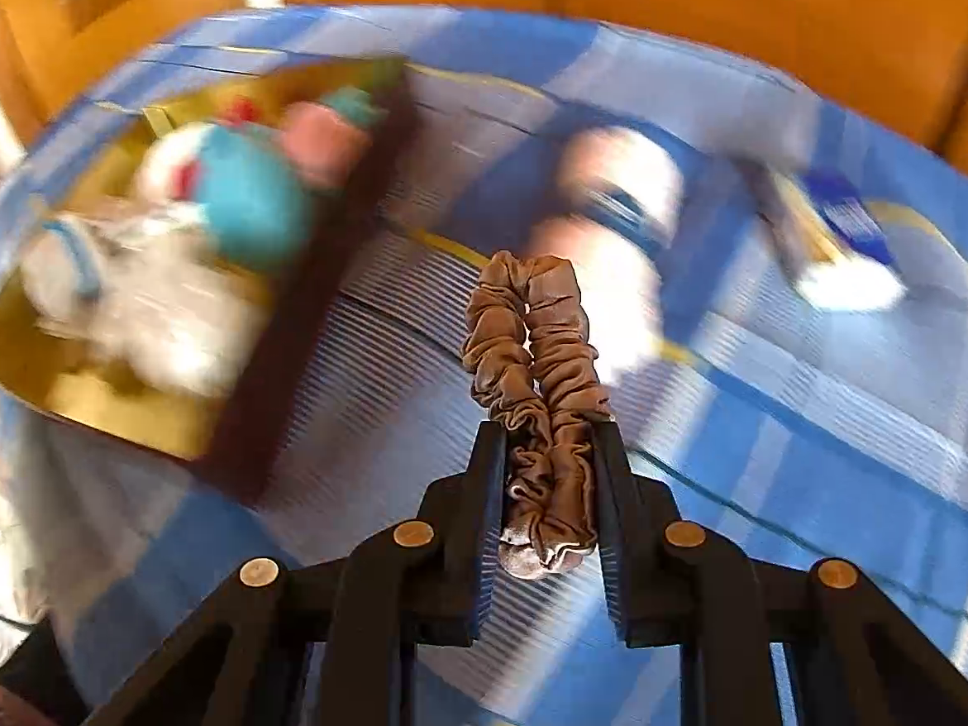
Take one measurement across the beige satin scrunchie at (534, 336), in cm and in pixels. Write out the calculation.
Actual size ~ 2.8 cm
Opposite edges: (491, 420), (608, 398)
Size in the image = sqrt((608 - 491)**2 + (420 - 398)**2) = 119 px
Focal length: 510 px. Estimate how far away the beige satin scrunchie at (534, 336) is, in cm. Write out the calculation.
Distance = focal length * actual size / size in the image = 510 * 2.8 / 119 = 12.0 cm
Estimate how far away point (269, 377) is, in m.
0.18
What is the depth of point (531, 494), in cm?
10.6
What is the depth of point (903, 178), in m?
0.26
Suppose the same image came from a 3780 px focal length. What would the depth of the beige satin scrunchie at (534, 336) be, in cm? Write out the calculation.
Distance = focal length * actual size / size in the image = 3780 * 2.8 / 119 = 88.9 cm
